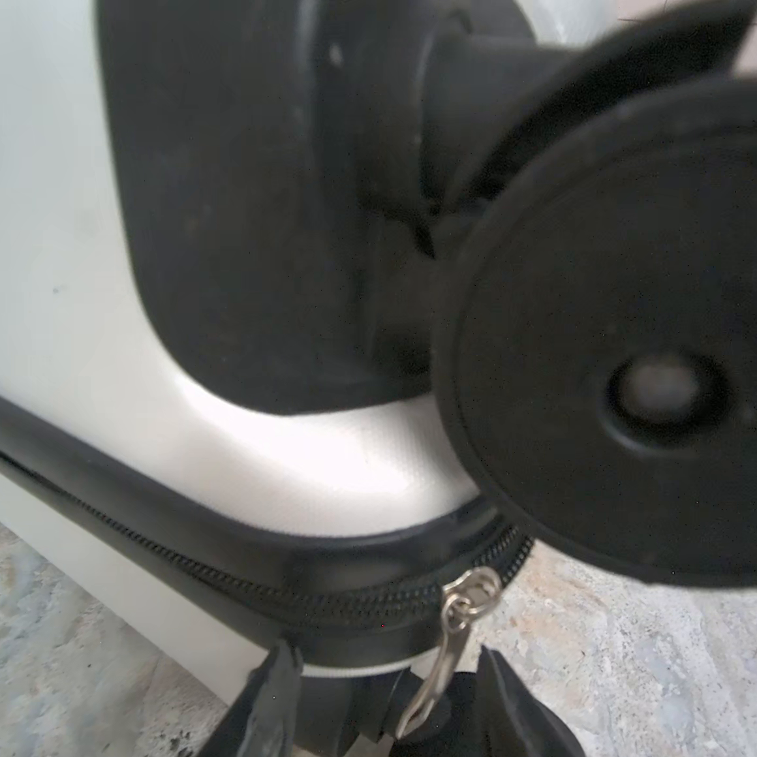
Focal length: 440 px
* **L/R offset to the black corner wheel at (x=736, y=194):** Right: 36 millimeters.
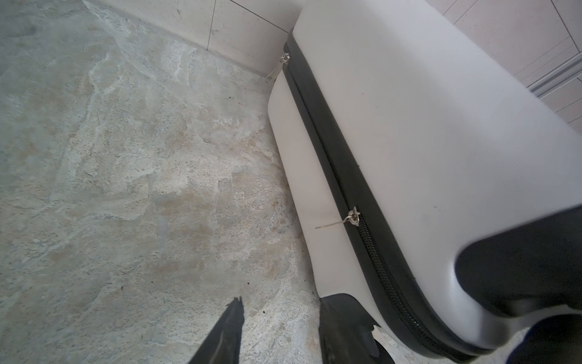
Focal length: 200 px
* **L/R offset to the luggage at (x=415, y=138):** Right: 88 millimeters.
